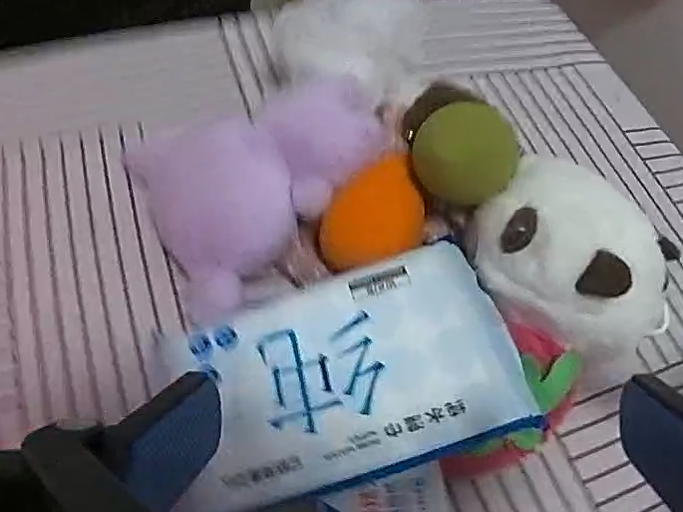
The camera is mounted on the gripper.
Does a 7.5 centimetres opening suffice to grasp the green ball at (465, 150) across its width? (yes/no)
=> yes
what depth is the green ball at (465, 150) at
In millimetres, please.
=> 287 millimetres
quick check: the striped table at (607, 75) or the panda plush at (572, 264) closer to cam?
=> the panda plush
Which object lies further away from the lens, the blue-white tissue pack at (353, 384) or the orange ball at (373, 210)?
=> the orange ball
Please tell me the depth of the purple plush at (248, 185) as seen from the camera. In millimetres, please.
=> 294 millimetres
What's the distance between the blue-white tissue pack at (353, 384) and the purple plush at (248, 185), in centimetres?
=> 9.4 centimetres
